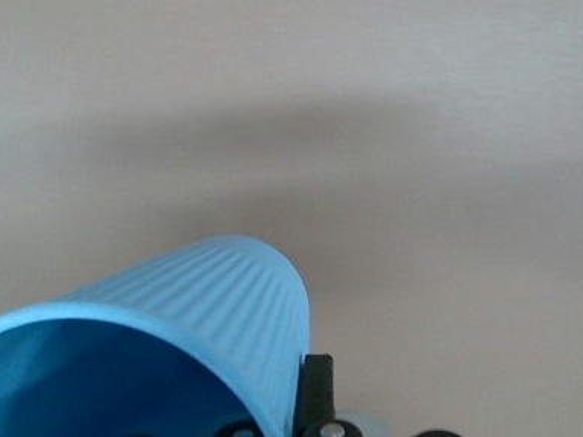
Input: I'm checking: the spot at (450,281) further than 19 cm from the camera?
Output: Yes.
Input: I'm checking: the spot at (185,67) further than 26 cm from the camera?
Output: Yes.
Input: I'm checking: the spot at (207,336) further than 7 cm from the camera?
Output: Yes.
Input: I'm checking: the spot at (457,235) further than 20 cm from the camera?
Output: Yes.
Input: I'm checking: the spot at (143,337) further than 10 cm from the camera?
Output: Yes.
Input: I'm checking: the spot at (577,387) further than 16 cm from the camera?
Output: Yes.
